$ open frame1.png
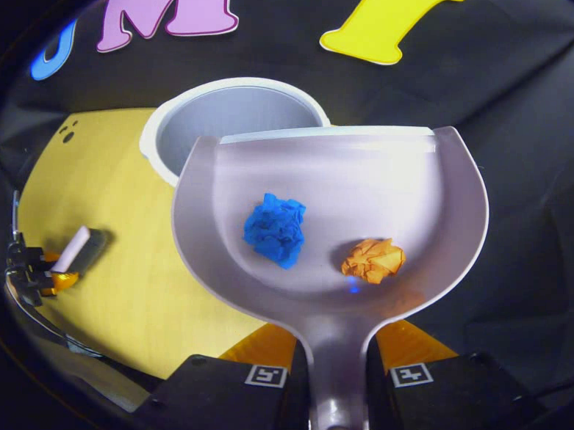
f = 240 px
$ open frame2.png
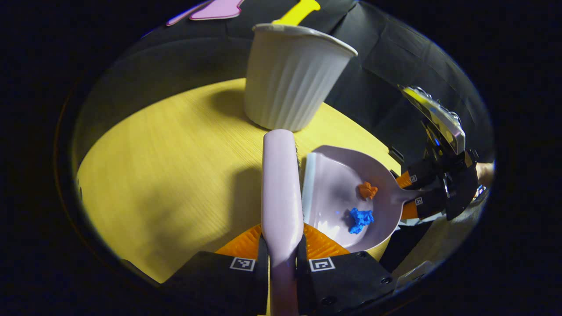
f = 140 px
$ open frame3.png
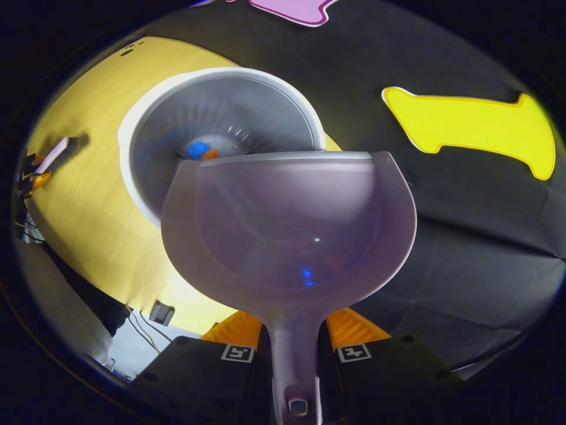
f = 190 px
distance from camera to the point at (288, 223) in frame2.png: 100 mm
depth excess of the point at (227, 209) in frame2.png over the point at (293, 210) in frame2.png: 57 mm
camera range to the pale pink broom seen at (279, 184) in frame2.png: 118 mm
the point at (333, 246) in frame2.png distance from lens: 84 mm
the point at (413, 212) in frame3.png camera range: 125 mm
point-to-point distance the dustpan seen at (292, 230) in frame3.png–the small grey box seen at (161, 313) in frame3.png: 417 mm
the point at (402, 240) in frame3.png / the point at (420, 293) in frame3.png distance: 480 mm
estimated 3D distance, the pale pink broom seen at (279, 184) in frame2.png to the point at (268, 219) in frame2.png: 35 mm
